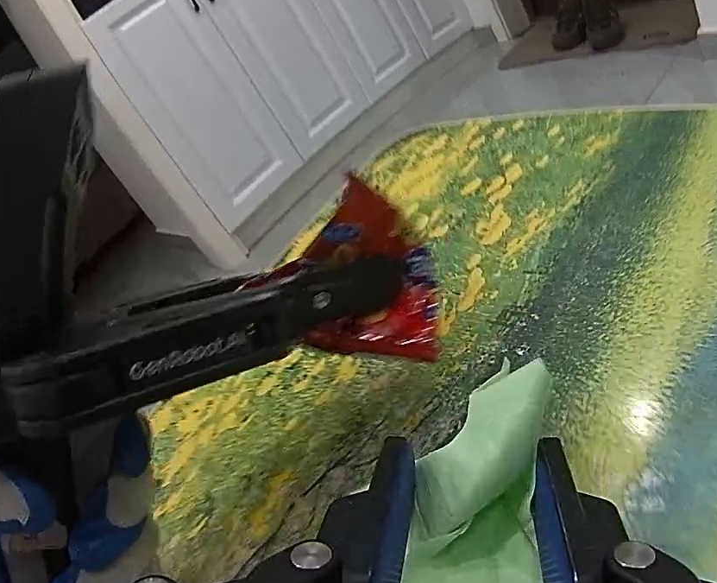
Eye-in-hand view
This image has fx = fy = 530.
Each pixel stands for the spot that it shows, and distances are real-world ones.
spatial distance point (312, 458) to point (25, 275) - 0.156 meters
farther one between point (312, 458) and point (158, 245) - point (158, 245)
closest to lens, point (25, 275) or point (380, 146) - point (25, 275)
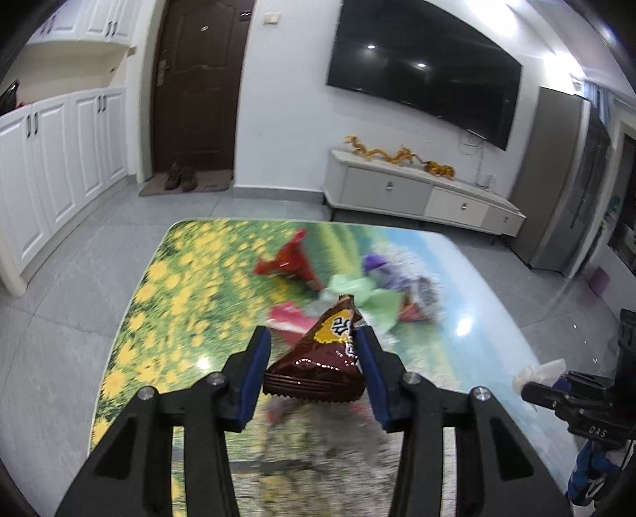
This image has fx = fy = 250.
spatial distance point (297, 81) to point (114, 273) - 1.440 meters
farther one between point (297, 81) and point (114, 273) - point (297, 81)
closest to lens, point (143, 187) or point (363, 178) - point (363, 178)
